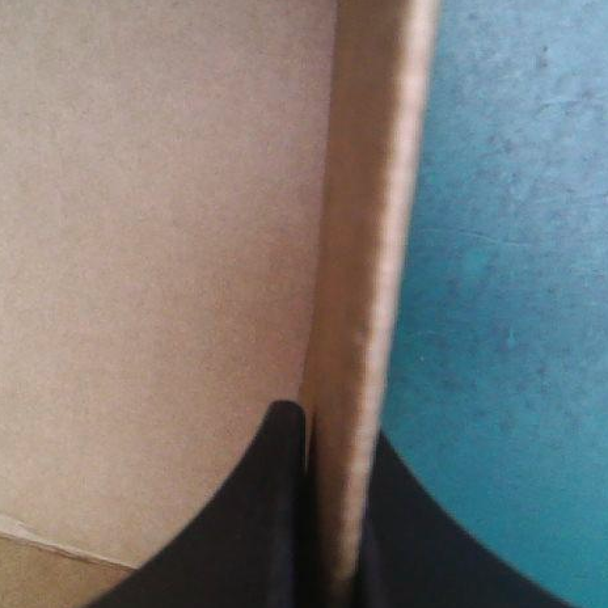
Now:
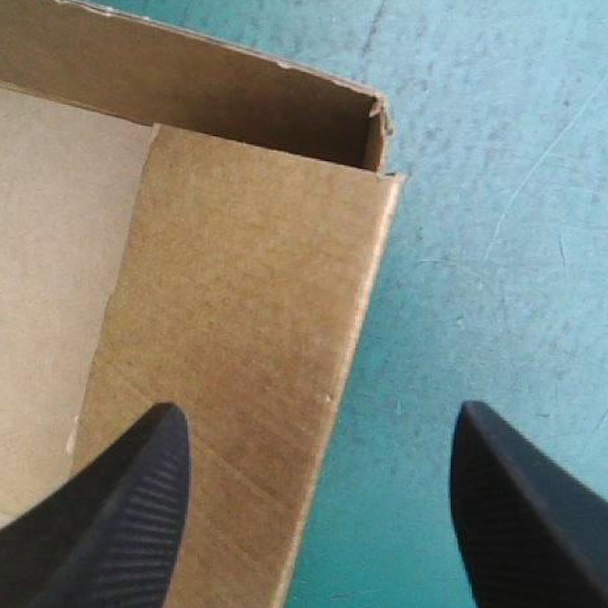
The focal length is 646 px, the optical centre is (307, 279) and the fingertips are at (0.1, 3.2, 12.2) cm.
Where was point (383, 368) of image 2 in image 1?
[486, 278]
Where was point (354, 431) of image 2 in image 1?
[445, 374]
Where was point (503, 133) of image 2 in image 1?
out of view
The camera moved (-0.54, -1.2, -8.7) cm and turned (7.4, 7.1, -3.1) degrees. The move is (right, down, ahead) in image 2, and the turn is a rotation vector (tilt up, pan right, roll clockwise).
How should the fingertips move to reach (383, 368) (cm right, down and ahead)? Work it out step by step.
In image 1: (486, 278)
Lens distortion: small
Corrected for the turn = (486, 278) rotated by (-7.4, -7.1, 3.1) degrees = (401, 368)
Shift in x = 401 - 383 = 18 px
Pixels from centre = 401 - 307 = 94 px
Depth = (focal length * move right - pixels from centre * move ahead) / shift = (646 * (-0.54) - 94 * (-8.7)) / 18 = (-348.84 - (-817.8)) / 18 = 468.96 / 18 = 26.1 cm
Right of the camera = (x - centre x) * depth / focal length = (383 - 307) * 26.1 / 646 = 3.1 cm
Down from the camera = (y - centre y) * depth / focal length = (368 - 279) * 26.1 / 646 = 3.6 cm
From the fingertips = (right, down, depth) - fingertips = (3.1, 3.6, 26.1) - (0.1, 3.2, 12.2) = (3.0, 0.4, 13.9) cm
Would closing now pinch that exact spot? no
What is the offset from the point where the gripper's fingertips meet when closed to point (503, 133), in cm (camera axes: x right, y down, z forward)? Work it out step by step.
In image 1: out of view, so can't triangulate
Estimated depth ≈ 25.3 cm
Right of the camera = (x - centre x) * depth / focal length = (503 - 307) * 25.3 / 646 = 7.7 cm
Down from the camera = (y - centre y) * depth / focal length = (133 - 279) * 25.3 / 646 = -5.7 cm
From the fingertips = (right, down, depth) - fingertips = (7.7, -5.7, 25.3) - (0.1, 3.2, 12.2) = (7.6, -8.9, 13.1) cm
Would closing now pinch that exact spot? no
